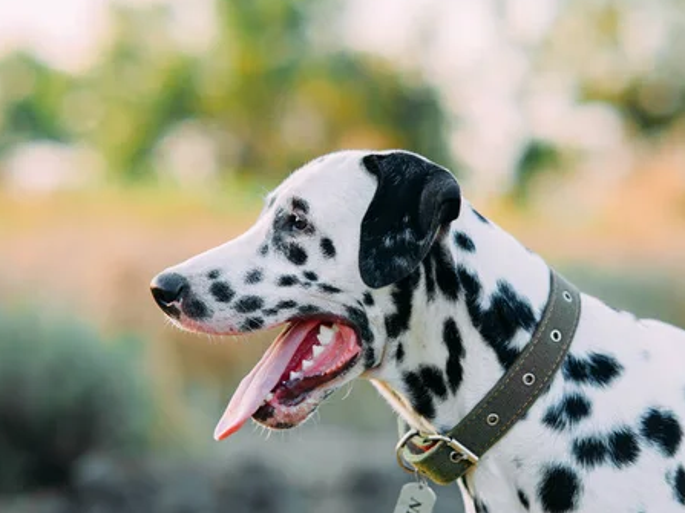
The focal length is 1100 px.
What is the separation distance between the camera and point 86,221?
34.0 feet

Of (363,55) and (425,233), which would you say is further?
(363,55)

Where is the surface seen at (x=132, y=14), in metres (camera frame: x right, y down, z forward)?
(-7.41, -8.55, 38.45)

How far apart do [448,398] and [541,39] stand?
26.4 metres

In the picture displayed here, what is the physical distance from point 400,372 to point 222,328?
0.46 m

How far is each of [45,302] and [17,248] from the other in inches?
45.5

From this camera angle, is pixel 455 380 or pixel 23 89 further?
pixel 23 89

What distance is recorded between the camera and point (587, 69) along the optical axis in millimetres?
28023

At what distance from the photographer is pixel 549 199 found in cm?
2616

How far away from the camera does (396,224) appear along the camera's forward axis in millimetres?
2619

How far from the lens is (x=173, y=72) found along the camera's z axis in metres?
37.0

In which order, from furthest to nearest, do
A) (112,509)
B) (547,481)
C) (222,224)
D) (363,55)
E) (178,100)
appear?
1. (178,100)
2. (363,55)
3. (222,224)
4. (112,509)
5. (547,481)

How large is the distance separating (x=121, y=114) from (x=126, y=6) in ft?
12.9

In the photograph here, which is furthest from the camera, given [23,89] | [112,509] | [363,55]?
[23,89]

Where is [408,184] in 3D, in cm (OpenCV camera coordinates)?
(16, -17, 265)

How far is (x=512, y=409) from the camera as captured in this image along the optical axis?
8.53ft

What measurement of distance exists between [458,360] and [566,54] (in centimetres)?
2678

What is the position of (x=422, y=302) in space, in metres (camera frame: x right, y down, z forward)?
(0.19, 0.11, 2.69)

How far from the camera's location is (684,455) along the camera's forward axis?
2.63m

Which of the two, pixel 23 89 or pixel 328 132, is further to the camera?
pixel 23 89

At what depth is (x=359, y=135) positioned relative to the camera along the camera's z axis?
3103 centimetres

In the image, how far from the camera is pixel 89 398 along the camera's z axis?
6643 mm

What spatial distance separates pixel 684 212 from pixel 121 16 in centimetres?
2822
